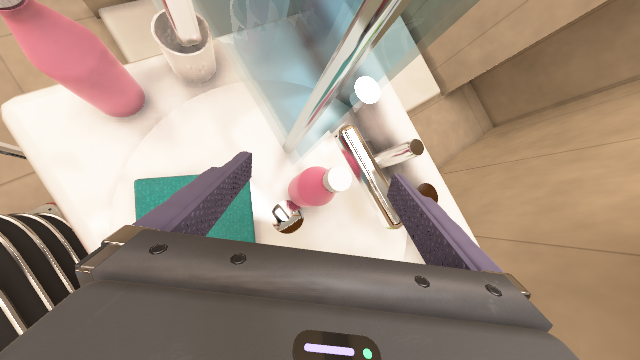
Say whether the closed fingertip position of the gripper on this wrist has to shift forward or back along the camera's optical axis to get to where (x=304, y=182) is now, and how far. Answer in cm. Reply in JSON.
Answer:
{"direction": "forward", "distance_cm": 7.9}

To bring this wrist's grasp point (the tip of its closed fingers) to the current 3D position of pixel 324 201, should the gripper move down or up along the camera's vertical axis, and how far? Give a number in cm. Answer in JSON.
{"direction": "down", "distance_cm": 3.2}

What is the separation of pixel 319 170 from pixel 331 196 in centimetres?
3.6

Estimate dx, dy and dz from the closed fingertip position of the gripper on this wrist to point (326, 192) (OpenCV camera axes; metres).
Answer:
(0.006, 0.019, 0.055)

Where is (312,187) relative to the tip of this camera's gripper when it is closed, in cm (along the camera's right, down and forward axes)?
(-1.1, 1.4, 6.5)

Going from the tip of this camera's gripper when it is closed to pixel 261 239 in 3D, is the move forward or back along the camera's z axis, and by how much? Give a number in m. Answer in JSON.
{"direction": "forward", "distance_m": 0.145}

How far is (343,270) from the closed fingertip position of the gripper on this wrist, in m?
0.141

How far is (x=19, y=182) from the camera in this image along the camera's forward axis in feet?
3.076

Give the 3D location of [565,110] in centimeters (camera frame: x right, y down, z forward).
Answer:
(145.9, -41.3, 133.7)

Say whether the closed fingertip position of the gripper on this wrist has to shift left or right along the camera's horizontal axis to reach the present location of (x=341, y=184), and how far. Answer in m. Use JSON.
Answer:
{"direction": "right", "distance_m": 0.021}

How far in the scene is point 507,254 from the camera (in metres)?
0.578

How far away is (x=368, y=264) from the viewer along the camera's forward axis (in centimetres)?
7.6

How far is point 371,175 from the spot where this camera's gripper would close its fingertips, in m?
0.090

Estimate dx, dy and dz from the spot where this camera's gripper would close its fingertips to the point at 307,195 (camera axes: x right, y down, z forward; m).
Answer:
(-0.018, 0.024, 0.079)

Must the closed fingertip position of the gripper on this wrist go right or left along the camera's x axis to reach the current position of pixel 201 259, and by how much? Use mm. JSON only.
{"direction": "left", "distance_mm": 37}

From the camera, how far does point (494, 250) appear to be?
0.615 metres

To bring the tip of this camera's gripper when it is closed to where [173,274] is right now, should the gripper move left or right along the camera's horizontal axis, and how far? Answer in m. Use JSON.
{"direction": "left", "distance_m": 0.041}

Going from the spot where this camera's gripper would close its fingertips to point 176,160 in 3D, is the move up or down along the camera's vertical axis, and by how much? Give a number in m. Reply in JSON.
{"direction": "up", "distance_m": 0.024}

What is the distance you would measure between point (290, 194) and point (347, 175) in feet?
0.472
